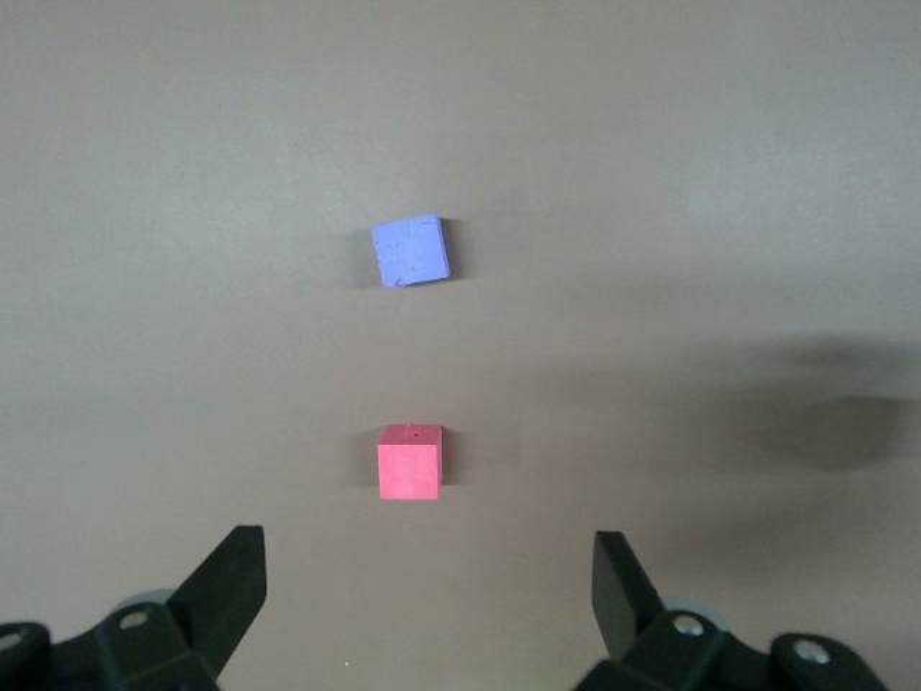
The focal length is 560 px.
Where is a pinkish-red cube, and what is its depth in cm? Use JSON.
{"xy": [410, 461], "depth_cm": 56.0}
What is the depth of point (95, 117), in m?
0.559
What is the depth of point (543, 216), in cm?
56.9
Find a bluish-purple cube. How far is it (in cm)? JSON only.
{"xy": [410, 252], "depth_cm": 52.1}
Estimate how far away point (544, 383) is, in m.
0.601
